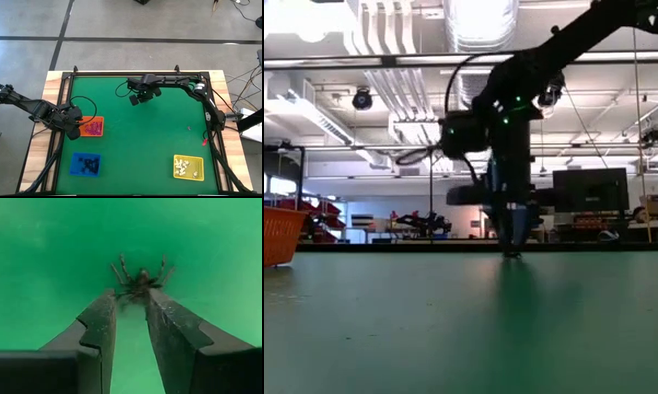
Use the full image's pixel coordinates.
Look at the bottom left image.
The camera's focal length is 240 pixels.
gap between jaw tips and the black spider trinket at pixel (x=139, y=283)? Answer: About 0.9 cm.
